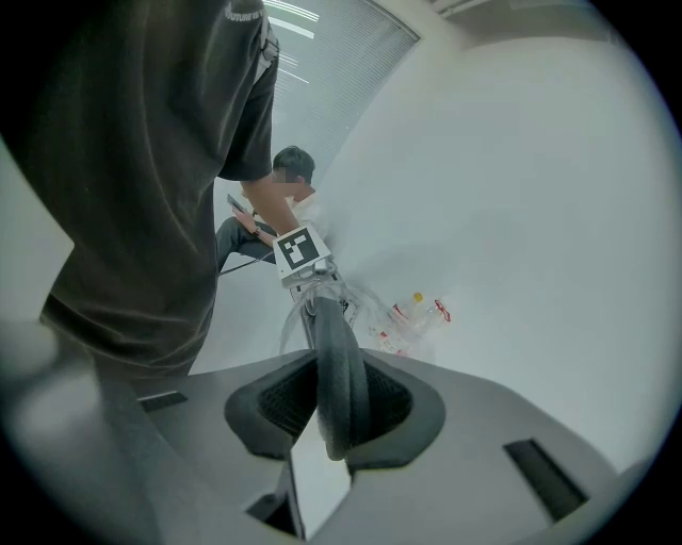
**Question:** Verify: the spot at pixel (398, 341) has smaller depth from the camera than the spot at pixel (419, 261). Answer in JSON.
**Answer:** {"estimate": true}

**Question:** Verify: the spot at pixel (254, 269) has smaller depth from the camera than the spot at pixel (278, 214). Answer in JSON.
**Answer:** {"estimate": false}

**Question:** Verify: the spot at pixel (483, 273) has smaller depth from the camera than the spot at pixel (318, 175). Answer in JSON.
**Answer:** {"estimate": true}

**Question:** how far away is the spot at pixel (356, 193) from the camera in this shot
In centimetres, please. Answer in JSON.
**Answer:** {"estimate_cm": 101.9}

**Question:** Estimate how far the spot at pixel (419, 261) lies from the spot at pixel (483, 273) in the physical scene. In centimetres, please. Answer in JSON.
**Answer:** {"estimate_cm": 21.4}

**Question:** Based on this photo, what's the distance between the spot at pixel (318, 175) and the spot at pixel (254, 269) (centimetres)? Answer in JSON.
**Answer:** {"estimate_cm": 95.6}

